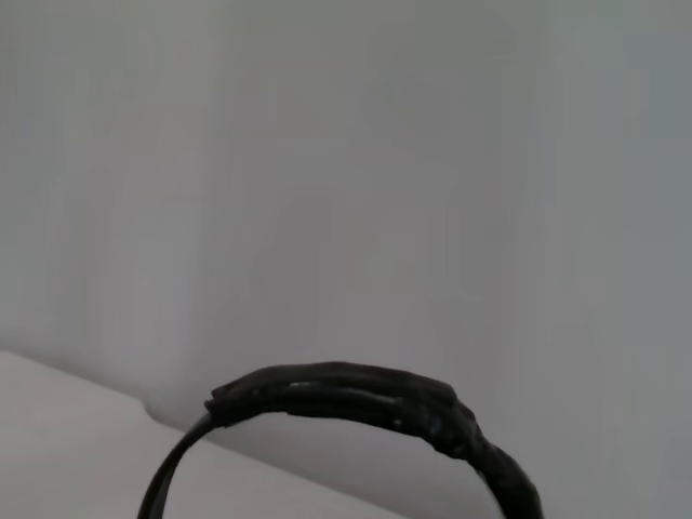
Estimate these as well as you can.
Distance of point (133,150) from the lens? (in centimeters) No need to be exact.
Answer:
Roughly 59 cm
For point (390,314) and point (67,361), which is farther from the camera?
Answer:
Point (67,361)
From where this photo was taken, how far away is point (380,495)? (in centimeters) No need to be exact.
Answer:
Roughly 48 cm
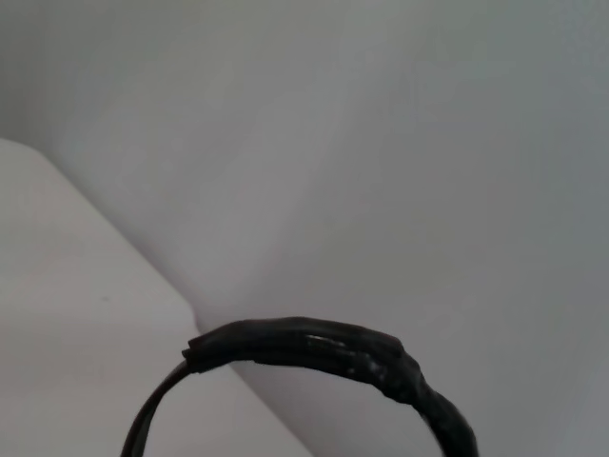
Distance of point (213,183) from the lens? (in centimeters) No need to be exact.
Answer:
Roughly 61 cm
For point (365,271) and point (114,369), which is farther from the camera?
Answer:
Point (365,271)
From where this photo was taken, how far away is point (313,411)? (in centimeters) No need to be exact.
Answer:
Roughly 49 cm
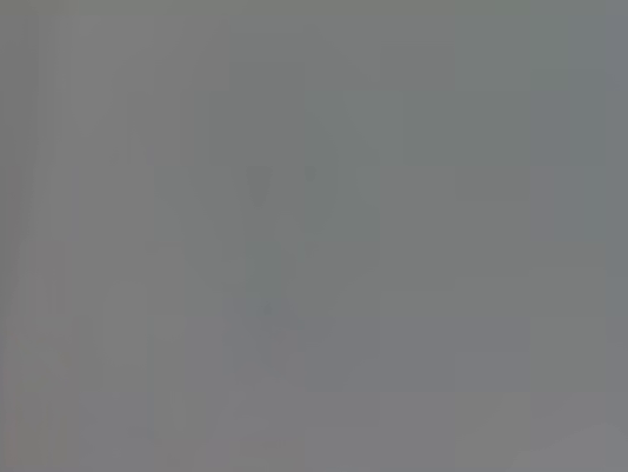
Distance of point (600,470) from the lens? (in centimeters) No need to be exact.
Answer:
Roughly 39 cm
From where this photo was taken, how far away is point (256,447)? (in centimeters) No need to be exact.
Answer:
Roughly 42 cm
